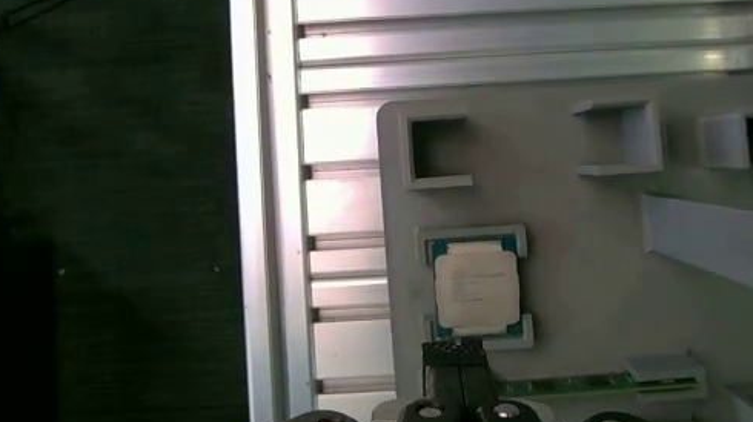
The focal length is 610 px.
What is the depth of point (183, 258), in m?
1.168
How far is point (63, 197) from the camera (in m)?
1.182
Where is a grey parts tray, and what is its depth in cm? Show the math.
Pixel: (560, 161)
Edges: (586, 83), (597, 372)
Size in the image = sqrt((597 - 586)^2 + (372 - 83)^2) = 289 px
Actual size ≈ 15.8 cm
Depth = focal length * actual size / size in the image = 610 * 15.8 / 289 = 33.3 cm
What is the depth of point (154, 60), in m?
1.195
